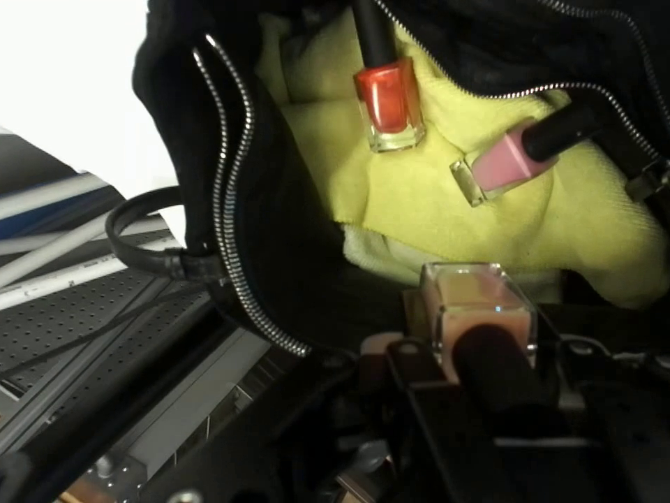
Q1. How far does the point at (x=375, y=219) lie from the point of view of this shot, in inches? Just the number.
A1. 11.8

Q2. 2 inches — is the point at (x=293, y=418) closer than that to the camera? (Y/N)
A2. N.

Q3. how far is it the point at (x=375, y=219) to the point at (x=257, y=413)
(in inches) Just the number.
A3. 8.2

Q4. The point at (x=559, y=135) is how far from the point at (x=266, y=26), in inches? Just the number.
A4. 7.2

Q5. Please report the distance between the lens and the point at (x=559, y=135). (in inches) Just the number.
A5. 8.6

